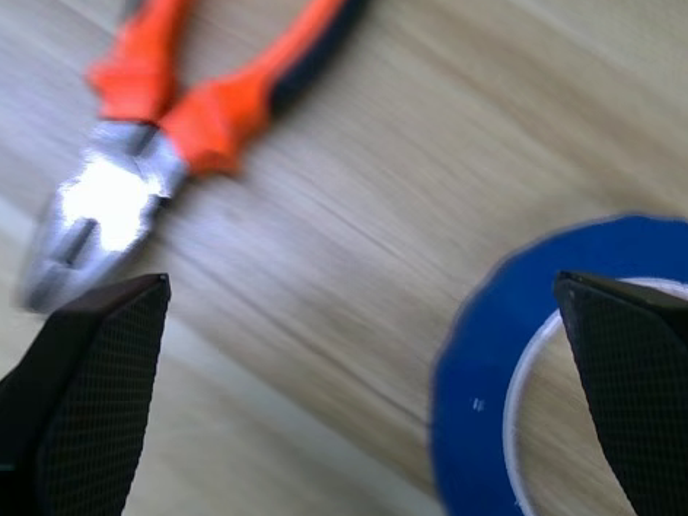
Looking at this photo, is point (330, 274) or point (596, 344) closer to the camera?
point (596, 344)

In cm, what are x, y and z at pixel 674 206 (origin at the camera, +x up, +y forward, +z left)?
(1.5, 17.1, -9.5)

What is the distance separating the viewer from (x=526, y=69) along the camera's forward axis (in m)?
0.171

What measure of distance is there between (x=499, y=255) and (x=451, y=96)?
48 mm

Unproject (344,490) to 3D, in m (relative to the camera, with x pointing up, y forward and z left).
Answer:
(-0.064, 0.161, 0.000)

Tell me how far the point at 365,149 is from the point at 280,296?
48 millimetres

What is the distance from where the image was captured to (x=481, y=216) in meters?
0.166

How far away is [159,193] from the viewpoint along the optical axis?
152mm

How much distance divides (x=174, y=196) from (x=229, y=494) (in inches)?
3.29

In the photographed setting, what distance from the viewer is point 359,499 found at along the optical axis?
16.1cm

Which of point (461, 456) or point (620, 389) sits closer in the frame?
point (620, 389)

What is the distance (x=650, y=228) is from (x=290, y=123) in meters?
0.106

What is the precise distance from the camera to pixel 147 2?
0.154m

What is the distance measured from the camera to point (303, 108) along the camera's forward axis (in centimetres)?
16.2

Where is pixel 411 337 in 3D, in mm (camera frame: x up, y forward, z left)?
(-22, 161, -18)

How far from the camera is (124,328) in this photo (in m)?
0.078

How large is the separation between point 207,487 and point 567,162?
0.450 ft

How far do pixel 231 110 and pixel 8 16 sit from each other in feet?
0.250

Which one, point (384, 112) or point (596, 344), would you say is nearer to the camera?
point (596, 344)

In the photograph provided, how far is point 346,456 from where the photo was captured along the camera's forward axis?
0.525ft

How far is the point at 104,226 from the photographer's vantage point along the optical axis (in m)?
0.148
